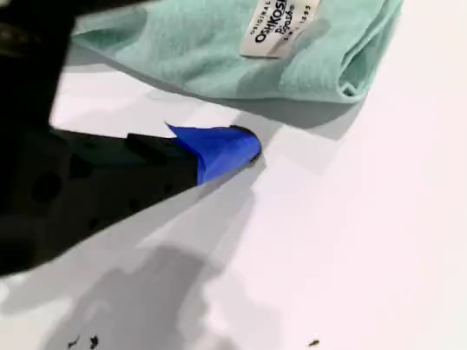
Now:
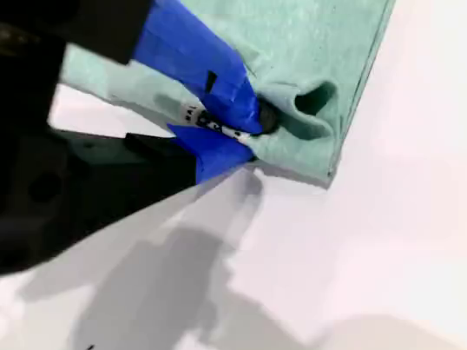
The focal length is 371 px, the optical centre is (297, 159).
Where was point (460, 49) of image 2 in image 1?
out of view
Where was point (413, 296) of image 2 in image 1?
out of view
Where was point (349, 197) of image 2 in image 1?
out of view
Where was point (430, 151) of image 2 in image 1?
out of view
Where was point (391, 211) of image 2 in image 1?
out of view
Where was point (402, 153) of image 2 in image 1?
out of view
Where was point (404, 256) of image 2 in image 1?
out of view
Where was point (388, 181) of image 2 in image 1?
out of view
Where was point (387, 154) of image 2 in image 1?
out of view
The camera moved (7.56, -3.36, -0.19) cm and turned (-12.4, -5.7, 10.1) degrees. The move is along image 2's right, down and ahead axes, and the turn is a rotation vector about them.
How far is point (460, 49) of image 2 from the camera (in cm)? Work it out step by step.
In image 1: out of view, so can't triangulate
Estimated depth: about 9.0 cm
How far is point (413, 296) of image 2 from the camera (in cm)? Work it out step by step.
In image 1: out of view, so can't triangulate
Estimated depth: about 8.1 cm
